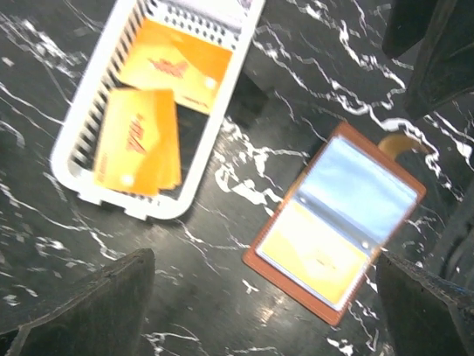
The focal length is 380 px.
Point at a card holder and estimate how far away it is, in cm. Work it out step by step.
Location: (353, 194)
Endpoints: (287, 293), (385, 154)
Apparent size = √((385 - 287)² + (293 - 154)²) = 170 px
True size ≈ 15.6 cm
Depth = focal length × true size / apparent size = 380 × 15.6 / 170 = 34.9 cm
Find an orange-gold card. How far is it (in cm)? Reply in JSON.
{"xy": [174, 61], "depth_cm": 33.3}
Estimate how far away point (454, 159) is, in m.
0.396
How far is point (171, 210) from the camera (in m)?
0.290
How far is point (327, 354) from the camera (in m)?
0.343
